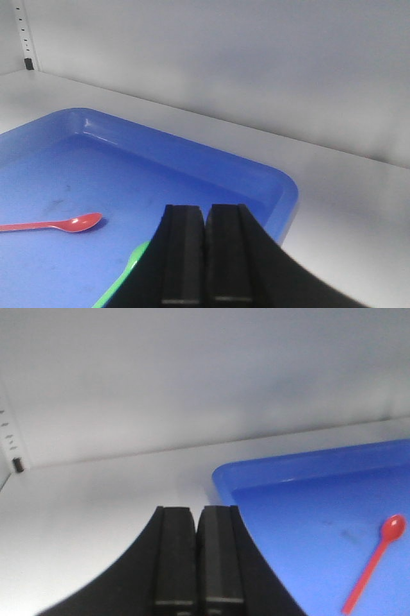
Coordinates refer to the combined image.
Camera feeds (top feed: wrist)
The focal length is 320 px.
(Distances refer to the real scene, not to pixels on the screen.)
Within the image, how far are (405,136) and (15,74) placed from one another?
68.5 cm

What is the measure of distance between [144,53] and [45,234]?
1.105 feet

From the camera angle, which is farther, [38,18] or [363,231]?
[38,18]

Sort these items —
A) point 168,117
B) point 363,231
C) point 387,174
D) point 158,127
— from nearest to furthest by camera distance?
point 363,231 → point 387,174 → point 158,127 → point 168,117

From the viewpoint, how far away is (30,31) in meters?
0.629

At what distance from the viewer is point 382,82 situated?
374 millimetres

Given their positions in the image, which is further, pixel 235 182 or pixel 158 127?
pixel 158 127

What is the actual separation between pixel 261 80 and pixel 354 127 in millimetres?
137

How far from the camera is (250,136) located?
1.486ft

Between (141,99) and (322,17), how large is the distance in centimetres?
31.3

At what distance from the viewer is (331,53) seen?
0.388 m

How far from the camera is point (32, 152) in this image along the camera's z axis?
1.252ft

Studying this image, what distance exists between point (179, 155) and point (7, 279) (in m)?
0.195

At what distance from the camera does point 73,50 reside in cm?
59.9

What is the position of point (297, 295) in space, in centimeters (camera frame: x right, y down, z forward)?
(2.0, 3.2, 6.8)

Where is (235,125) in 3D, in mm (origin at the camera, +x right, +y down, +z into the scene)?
(48, -28, 481)

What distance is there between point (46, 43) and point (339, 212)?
601 mm

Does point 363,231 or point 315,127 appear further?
point 315,127

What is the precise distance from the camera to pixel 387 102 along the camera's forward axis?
0.381 meters

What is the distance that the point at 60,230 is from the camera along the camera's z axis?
28.1 cm

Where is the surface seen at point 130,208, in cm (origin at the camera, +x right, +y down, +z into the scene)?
(-7.2, 6.2, 30.8)

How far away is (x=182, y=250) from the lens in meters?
0.091

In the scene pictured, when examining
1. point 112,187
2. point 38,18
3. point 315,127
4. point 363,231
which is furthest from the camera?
point 38,18
